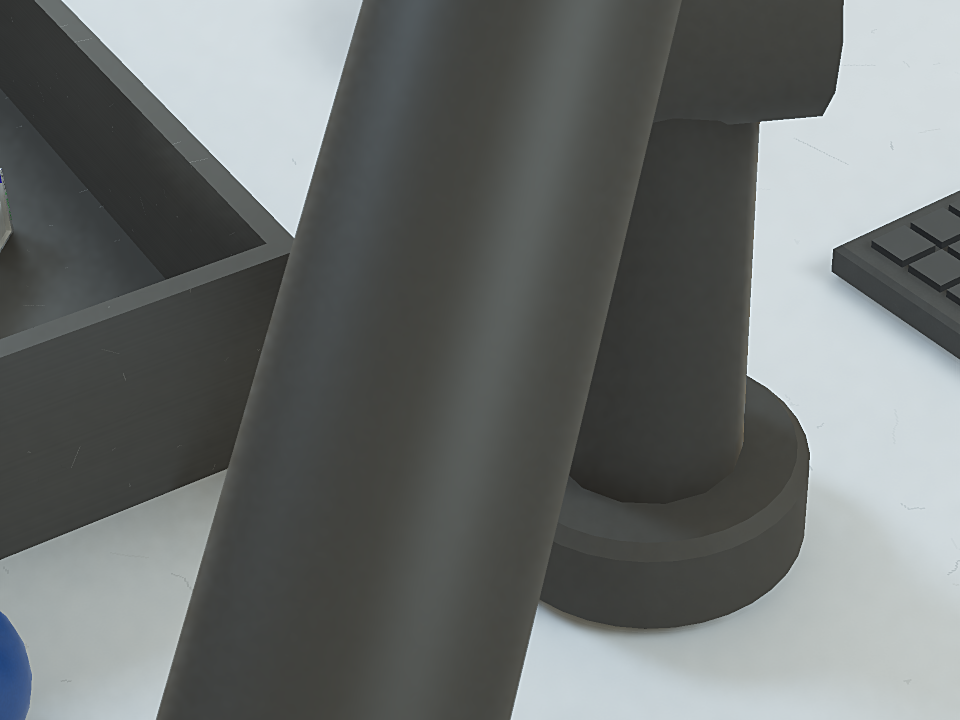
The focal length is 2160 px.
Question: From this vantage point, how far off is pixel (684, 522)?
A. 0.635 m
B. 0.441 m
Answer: A.

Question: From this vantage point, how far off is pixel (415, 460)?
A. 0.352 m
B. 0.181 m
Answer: A.

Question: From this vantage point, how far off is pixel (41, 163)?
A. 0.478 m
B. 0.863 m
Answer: B.

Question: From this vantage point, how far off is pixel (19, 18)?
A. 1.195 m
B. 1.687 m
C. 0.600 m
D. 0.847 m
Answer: D.

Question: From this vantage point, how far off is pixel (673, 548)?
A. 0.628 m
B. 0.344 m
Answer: A.

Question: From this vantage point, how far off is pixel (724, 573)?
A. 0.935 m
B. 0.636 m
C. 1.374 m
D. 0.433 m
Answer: B.

